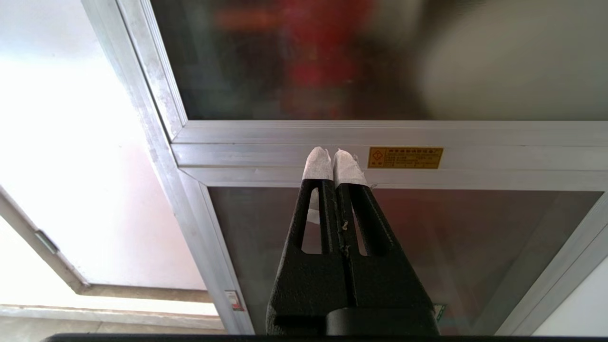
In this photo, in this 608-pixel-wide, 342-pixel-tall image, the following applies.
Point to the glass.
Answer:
(323, 52)

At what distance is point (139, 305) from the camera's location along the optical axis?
1.108 meters

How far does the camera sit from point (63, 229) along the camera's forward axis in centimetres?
91.2

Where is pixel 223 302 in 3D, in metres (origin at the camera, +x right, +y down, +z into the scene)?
(-0.175, 0.281, 0.649)

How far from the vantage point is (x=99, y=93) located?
61.5 centimetres

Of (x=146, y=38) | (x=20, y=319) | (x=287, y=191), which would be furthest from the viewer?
(x=20, y=319)

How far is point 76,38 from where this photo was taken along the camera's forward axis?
54.9cm

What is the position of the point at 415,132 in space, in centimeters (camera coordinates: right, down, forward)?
(13.4, -4.7, 36.9)

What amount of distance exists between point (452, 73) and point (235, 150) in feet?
0.902

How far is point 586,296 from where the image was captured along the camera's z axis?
500 millimetres

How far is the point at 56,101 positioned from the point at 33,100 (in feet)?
0.169

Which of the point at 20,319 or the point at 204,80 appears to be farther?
the point at 20,319

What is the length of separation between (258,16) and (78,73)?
0.484m

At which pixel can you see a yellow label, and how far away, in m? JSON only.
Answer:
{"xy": [405, 158], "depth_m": 0.386}

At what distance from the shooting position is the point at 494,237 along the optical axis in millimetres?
461

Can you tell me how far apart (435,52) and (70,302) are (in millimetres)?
1450

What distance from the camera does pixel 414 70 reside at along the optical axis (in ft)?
1.090

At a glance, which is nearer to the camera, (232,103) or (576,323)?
(232,103)

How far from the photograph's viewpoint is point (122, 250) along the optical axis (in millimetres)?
955
